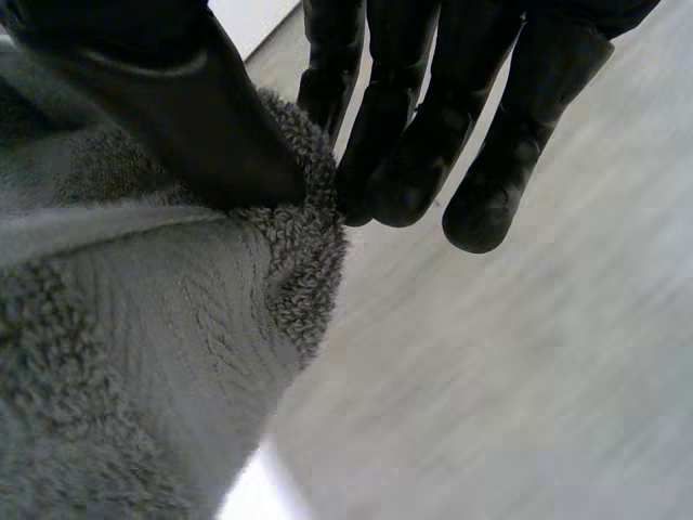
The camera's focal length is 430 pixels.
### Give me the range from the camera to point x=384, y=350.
58.9 centimetres

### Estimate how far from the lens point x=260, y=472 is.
57.7 centimetres

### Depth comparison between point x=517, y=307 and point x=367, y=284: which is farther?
point x=367, y=284

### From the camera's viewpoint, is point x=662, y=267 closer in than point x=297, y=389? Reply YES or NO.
YES

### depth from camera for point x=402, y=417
55.3 centimetres

